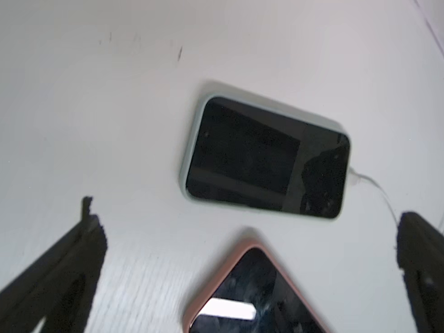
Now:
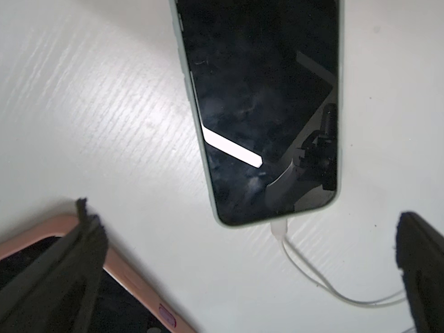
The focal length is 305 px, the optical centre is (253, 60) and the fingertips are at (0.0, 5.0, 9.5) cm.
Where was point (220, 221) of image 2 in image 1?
[327, 218]
